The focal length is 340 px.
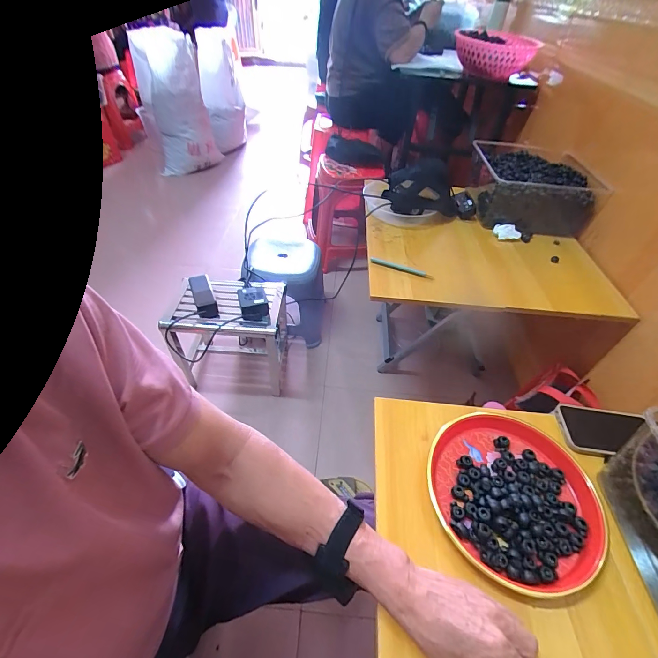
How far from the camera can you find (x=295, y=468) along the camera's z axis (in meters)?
0.371

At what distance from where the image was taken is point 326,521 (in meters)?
0.352

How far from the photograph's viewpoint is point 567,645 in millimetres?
365

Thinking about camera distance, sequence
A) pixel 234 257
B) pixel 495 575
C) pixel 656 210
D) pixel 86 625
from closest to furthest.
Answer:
pixel 86 625 < pixel 495 575 < pixel 656 210 < pixel 234 257

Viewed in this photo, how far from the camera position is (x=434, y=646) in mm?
311

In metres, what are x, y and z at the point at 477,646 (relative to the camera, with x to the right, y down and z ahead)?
(0.132, 0.282, 0.301)

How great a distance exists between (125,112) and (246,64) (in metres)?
0.729

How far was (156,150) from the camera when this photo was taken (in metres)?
1.478

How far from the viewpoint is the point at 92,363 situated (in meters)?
0.238

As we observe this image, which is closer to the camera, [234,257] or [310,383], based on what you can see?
[310,383]

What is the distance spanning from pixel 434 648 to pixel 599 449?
1.216ft

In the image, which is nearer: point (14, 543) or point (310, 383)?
point (14, 543)

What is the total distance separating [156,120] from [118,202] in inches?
21.13

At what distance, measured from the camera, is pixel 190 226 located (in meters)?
1.664

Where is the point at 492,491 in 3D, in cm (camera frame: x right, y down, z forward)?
(21.1, 21.1, 43.8)

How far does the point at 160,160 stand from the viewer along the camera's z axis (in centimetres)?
151.0

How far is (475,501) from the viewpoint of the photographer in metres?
0.440

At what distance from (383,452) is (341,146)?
98.7cm

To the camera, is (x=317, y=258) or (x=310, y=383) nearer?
(x=317, y=258)

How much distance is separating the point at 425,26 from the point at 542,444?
96.3cm

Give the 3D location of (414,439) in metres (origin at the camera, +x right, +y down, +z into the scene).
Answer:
(0.130, 0.168, 0.513)

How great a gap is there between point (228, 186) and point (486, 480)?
1595 mm

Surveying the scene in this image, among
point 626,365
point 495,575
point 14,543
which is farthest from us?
point 626,365
